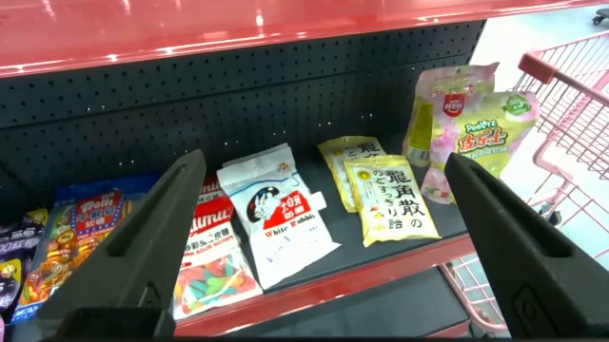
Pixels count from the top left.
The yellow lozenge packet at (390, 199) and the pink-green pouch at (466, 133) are 16.5 centimeters apart.
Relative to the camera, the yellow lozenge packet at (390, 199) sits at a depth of 56.0 centimeters.
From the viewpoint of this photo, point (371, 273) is 51.1 centimeters away.
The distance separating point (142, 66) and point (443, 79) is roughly 49.6 centimeters.
